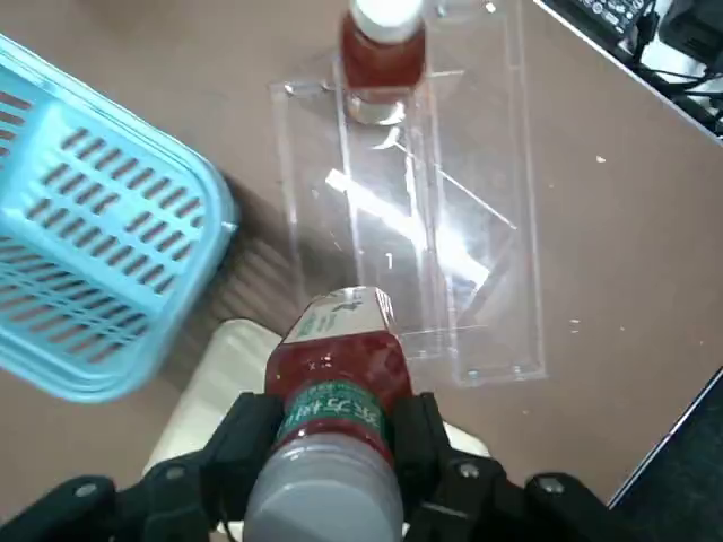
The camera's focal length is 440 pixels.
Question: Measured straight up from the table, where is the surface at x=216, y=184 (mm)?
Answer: It's 177 millimeters up.

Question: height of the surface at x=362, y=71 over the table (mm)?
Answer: It's 210 millimeters up.

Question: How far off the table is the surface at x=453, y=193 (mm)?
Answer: It's 0 millimeters up.

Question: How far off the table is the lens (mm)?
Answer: It's 526 millimeters up.

